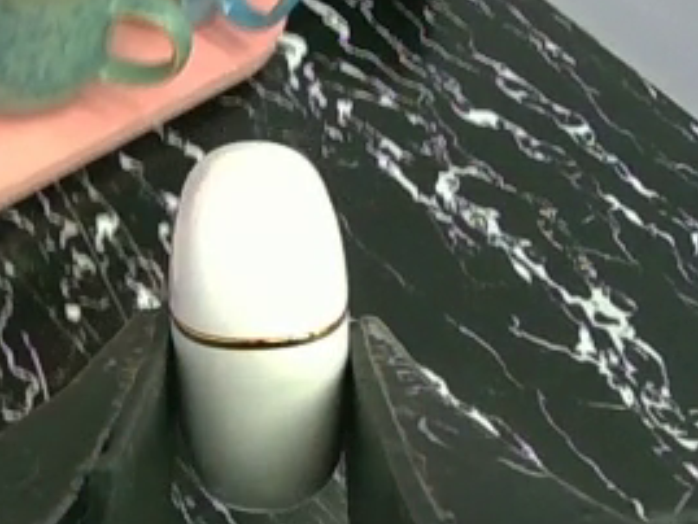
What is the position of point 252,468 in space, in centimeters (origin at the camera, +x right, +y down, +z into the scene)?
(-1.2, 2.5, 12.5)

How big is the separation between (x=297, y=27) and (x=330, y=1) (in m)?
0.05

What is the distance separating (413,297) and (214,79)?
16.3 cm

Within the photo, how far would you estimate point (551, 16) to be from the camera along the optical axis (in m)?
0.79

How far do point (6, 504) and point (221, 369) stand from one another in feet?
0.15

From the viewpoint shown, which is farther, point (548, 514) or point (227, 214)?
point (227, 214)

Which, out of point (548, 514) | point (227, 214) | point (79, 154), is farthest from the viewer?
point (79, 154)

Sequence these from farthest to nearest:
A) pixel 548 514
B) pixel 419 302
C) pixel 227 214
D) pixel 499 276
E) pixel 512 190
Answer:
pixel 512 190
pixel 499 276
pixel 419 302
pixel 227 214
pixel 548 514

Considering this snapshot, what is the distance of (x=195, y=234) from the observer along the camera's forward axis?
4.87 inches

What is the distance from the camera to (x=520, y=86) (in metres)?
0.71

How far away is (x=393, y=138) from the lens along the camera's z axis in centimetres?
62.3

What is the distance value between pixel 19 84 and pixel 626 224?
0.40m

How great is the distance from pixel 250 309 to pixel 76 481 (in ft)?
0.13

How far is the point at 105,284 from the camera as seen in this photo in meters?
0.47

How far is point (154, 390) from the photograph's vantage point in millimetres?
112

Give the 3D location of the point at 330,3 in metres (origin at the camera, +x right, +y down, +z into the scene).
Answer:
(-0.013, -0.178, 0.688)

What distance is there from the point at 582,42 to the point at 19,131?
18.58 inches

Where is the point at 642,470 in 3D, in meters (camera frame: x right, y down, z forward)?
(0.149, 0.106, 0.536)

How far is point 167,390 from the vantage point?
0.12 meters

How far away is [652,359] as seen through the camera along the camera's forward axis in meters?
0.59

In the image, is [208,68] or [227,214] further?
[208,68]

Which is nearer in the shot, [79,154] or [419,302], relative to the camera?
[79,154]

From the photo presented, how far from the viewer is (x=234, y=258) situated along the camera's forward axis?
0.12 metres
